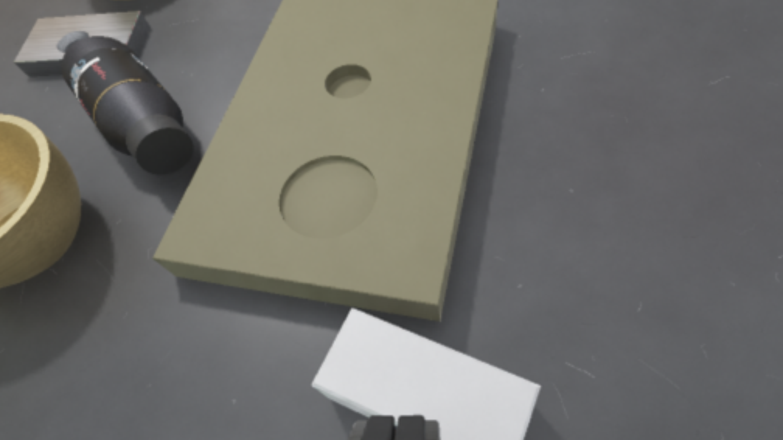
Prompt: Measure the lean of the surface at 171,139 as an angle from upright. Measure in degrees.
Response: 0 degrees.

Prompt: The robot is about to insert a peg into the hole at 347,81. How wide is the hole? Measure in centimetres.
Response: 3 cm.

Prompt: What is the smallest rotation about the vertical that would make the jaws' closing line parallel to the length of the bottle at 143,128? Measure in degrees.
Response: 50 degrees.

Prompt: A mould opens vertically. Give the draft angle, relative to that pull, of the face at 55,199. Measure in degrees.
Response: 6 degrees.

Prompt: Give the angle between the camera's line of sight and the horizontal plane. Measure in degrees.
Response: 58 degrees.

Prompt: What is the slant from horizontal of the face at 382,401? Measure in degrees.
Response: 0 degrees.

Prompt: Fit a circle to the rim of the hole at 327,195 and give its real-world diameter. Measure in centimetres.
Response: 5 cm.

